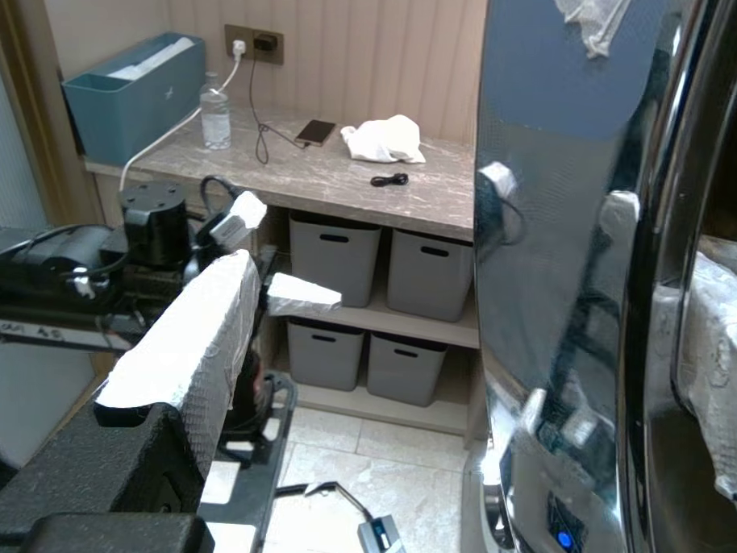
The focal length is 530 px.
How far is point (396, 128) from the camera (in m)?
1.495
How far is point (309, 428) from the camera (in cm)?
178.1
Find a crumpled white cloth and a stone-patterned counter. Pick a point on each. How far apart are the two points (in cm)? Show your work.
Crumpled white cloth: pixel (385, 141), depth ≈ 145.1 cm
Stone-patterned counter: pixel (343, 185), depth ≈ 132.2 cm
Gap in the image plane ≈ 17.5 cm
Depth gap = 145.1 - 132.2 = 12.9 cm
Total distance = √(gap in the image plane² + depth gap²) = √(17.5² + 12.9²) = 21.7 cm
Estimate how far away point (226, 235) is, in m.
0.485
